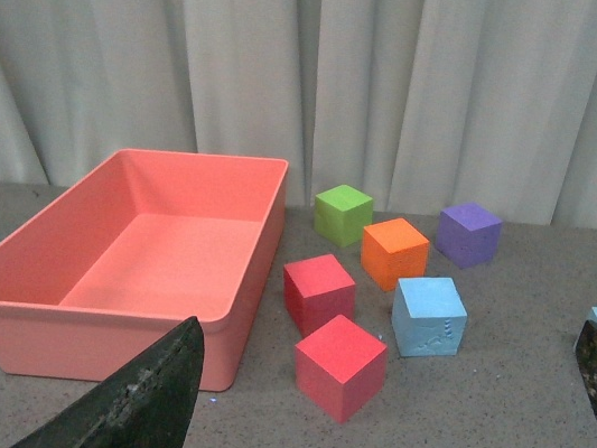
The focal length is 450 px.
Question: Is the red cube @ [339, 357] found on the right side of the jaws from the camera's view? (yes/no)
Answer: No

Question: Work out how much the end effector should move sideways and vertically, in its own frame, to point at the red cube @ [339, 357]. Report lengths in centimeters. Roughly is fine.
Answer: 1 left, 20 down

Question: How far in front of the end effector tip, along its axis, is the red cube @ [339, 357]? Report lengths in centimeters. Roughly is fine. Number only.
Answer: 21

